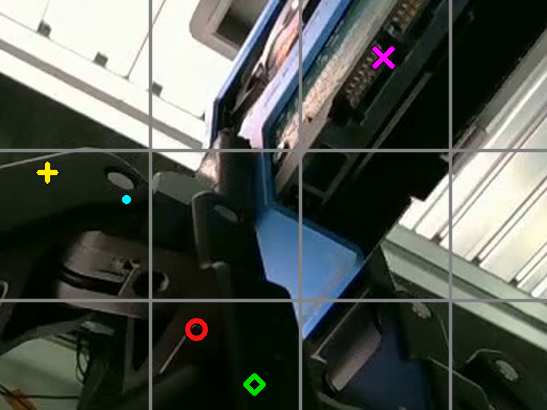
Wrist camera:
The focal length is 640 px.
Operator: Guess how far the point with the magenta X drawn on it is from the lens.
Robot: 12.3 cm
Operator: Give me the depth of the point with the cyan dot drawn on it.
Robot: 10.4 cm
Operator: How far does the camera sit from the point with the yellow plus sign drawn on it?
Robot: 10.1 cm
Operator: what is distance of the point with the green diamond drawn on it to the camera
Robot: 7.7 cm
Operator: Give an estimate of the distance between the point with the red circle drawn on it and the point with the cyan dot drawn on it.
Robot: 2.6 cm
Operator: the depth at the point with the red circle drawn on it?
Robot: 9.3 cm
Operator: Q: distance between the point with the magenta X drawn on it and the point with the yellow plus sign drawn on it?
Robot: 6.5 cm
